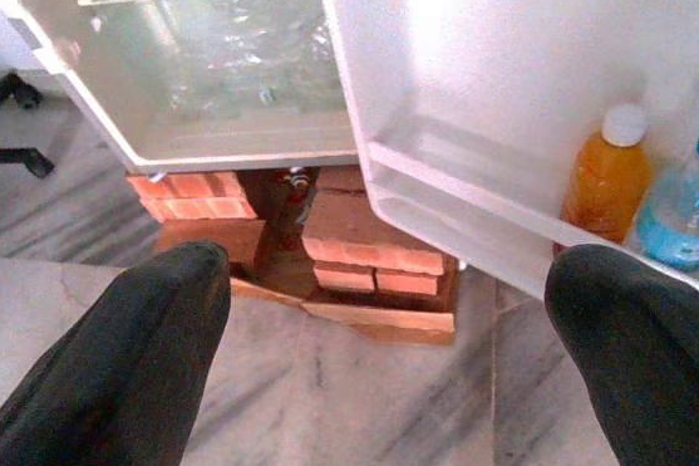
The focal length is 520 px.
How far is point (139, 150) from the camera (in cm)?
80.1
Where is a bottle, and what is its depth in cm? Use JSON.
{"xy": [611, 177], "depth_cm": 40.1}
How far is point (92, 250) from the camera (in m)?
1.049
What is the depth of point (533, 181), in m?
0.503
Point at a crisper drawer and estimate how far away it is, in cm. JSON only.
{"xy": [190, 43], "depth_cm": 75.9}
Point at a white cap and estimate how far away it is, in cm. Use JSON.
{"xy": [625, 127], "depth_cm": 37.7}
